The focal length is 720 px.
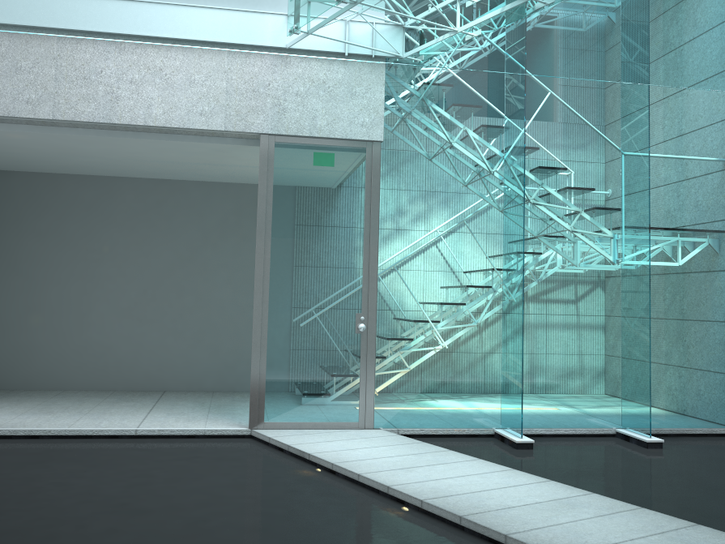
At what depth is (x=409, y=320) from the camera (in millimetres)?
5165

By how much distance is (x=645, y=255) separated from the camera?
514cm

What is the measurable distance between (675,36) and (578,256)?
11.0 feet

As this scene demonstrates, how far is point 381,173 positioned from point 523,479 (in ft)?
7.79

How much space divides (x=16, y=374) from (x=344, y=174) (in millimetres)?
3710

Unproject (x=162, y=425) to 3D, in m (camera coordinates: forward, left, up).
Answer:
(4.99, 1.38, -1.05)

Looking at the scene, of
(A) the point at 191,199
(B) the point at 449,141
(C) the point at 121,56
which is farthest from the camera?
(A) the point at 191,199

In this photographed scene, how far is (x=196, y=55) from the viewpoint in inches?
194

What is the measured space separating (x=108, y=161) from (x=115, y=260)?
1.11 meters

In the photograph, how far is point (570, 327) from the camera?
538 centimetres

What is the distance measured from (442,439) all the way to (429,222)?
154cm

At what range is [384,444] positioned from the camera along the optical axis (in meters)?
4.55

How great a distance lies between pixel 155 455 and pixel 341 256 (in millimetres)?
1794

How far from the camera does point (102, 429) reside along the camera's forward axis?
4.78 meters

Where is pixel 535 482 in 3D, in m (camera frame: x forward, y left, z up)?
(3.69, -0.87, -1.06)

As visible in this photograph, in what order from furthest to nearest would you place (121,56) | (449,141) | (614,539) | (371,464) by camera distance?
(449,141) → (121,56) → (371,464) → (614,539)

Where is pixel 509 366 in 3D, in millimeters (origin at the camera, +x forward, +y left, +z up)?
(5127, -1038, -664)

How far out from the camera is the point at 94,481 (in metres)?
3.67

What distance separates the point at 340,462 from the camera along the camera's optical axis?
13.2 ft

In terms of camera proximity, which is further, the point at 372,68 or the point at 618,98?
the point at 618,98

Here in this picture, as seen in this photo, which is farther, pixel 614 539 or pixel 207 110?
pixel 207 110

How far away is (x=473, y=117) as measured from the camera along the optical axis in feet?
17.4

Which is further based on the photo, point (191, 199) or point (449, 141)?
point (191, 199)
